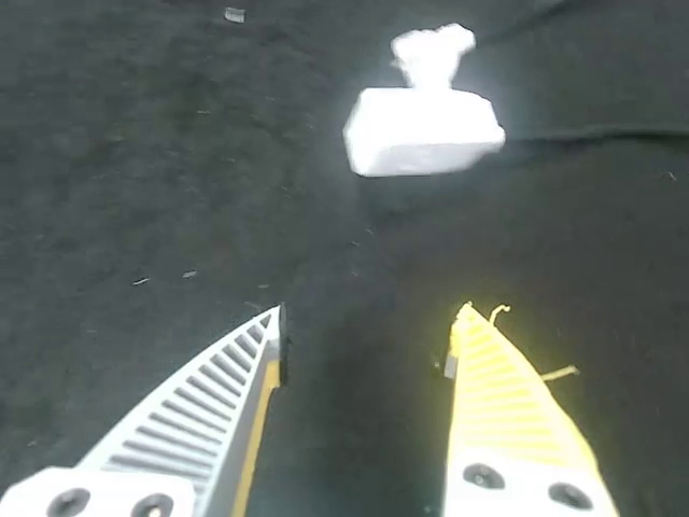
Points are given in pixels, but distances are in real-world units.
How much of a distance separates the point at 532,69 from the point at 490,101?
0.106ft

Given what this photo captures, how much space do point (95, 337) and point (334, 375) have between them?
3.29 inches

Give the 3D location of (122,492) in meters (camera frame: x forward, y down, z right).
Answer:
(0.069, 0.034, -0.030)

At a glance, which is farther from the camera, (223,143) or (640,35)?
(640,35)

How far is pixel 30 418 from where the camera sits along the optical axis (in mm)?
156

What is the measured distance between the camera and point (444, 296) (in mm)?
195

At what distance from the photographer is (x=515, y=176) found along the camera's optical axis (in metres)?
0.218

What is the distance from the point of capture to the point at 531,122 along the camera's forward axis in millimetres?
229

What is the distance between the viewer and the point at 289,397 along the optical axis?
0.172 metres

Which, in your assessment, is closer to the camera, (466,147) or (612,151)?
(466,147)

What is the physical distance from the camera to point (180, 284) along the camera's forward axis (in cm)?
17.8

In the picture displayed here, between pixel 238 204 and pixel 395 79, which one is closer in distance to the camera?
pixel 238 204

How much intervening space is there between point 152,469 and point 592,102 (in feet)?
0.815

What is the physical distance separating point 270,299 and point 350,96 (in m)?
0.097

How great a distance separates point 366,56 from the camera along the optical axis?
0.732 ft

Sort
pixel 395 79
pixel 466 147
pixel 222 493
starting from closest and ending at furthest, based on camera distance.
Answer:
pixel 222 493
pixel 466 147
pixel 395 79

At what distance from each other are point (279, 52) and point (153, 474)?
18.6cm

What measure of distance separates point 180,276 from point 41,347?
0.163 feet

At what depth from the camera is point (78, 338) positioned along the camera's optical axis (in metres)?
0.166

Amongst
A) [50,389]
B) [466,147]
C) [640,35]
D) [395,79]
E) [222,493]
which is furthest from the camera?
[640,35]

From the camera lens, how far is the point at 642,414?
19.5 centimetres

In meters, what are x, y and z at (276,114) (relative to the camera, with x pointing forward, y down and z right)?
(0.206, -0.057, -0.023)

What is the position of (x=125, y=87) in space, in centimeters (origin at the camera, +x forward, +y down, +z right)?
(19.8, -6.6, -8.3)
